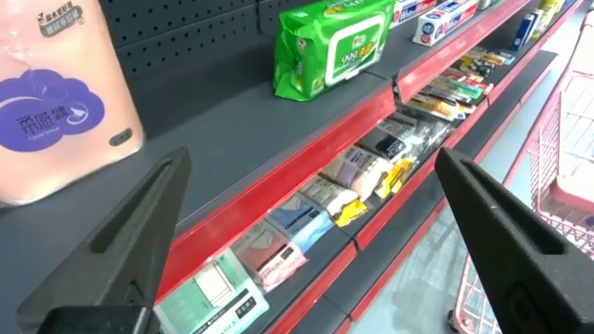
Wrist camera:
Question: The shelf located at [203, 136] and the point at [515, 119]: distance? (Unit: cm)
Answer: approximately 212.7 cm

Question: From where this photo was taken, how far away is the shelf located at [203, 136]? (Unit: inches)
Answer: approximately 15.5 in

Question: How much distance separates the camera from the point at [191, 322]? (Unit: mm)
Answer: approximately 567 mm

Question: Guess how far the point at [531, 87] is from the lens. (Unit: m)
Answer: approximately 1.957 m

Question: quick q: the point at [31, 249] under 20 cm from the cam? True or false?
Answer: false

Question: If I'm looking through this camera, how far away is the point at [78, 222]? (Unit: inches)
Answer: approximately 11.7 in

